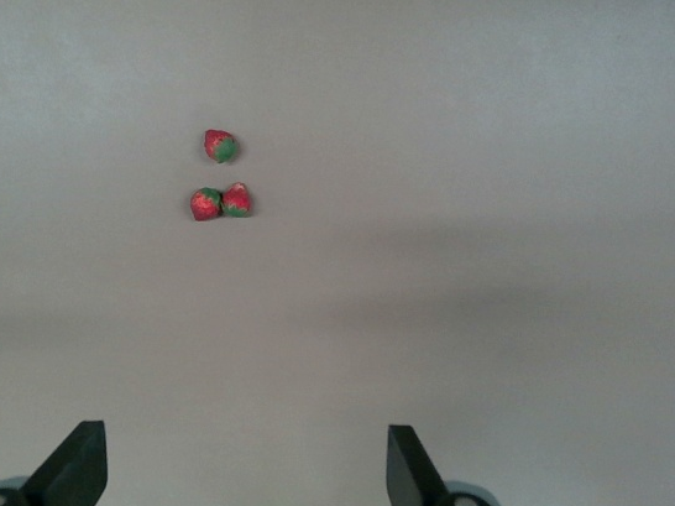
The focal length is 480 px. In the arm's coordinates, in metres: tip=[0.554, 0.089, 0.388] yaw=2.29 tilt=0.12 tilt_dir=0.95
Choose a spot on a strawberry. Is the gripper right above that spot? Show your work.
Strawberry: pixel (220, 142)
Where the gripper would land: (259, 233)
Offset right in the image ≈ -0.037 m
Offset up in the image ≈ 0.100 m
Image right, in the arm's axes = (cos(yaw), sin(yaw)) = (cos(2.29), sin(2.29)) = (-0.659, 0.752)
Image up, in the arm's axes = (-sin(yaw), cos(yaw)) = (-0.752, -0.659)
Move = offset right × image right + offset up × image up = -0.037 × (-0.659, 0.752) + 0.100 × (-0.752, -0.659) = (-0.051, -0.094) m
Target = tip + move = (0.554, 0.089) + (-0.051, -0.094) = (0.503, -0.005) m
Distance to move = √((-0.051)² + (-0.094)²) = 0.107 m
Lined up (within 0.02 m)? 0.107 ≥ 0.02, so no
